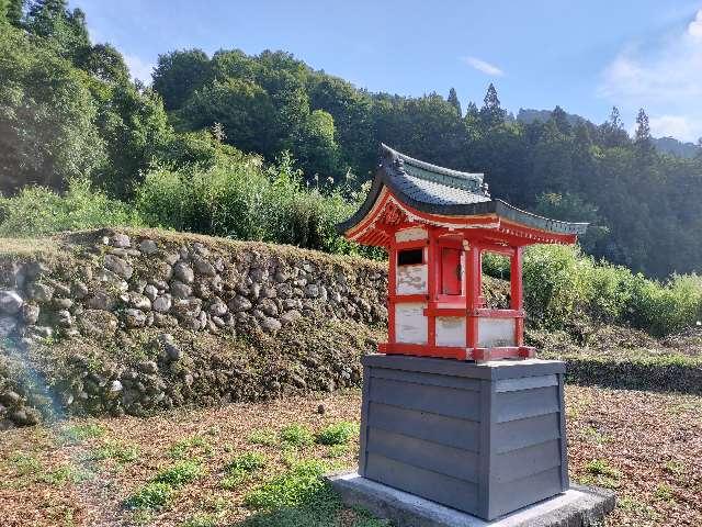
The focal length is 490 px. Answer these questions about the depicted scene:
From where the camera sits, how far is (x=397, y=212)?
15.1 ft

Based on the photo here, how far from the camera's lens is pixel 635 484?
16.3ft

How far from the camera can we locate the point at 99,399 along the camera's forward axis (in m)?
6.86

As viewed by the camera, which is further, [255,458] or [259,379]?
[259,379]

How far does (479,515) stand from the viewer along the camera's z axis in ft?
12.6

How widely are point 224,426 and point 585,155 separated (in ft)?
138

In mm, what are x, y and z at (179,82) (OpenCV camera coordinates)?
(-15891, -16703, 45094)

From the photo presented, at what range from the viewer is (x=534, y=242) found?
457cm

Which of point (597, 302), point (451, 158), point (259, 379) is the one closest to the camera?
point (259, 379)

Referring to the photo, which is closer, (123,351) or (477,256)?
(477,256)

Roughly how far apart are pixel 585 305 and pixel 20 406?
51.6ft

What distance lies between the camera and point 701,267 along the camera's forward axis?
38000 millimetres

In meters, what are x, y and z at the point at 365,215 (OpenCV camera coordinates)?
(0.15, -0.47, 4.79)

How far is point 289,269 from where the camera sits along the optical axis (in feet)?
33.2

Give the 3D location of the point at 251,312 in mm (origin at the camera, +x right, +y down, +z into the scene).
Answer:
(-1895, 932, 9297)

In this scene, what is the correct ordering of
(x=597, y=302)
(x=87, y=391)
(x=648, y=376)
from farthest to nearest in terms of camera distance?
1. (x=597, y=302)
2. (x=648, y=376)
3. (x=87, y=391)

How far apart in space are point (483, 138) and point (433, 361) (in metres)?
40.6

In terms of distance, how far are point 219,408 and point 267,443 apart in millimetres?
1988

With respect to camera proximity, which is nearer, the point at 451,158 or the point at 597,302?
the point at 597,302

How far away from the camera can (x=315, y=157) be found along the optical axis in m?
33.7

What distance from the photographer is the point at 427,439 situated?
4.29 metres

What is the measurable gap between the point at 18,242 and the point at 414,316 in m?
6.70

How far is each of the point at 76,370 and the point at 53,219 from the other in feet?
14.0
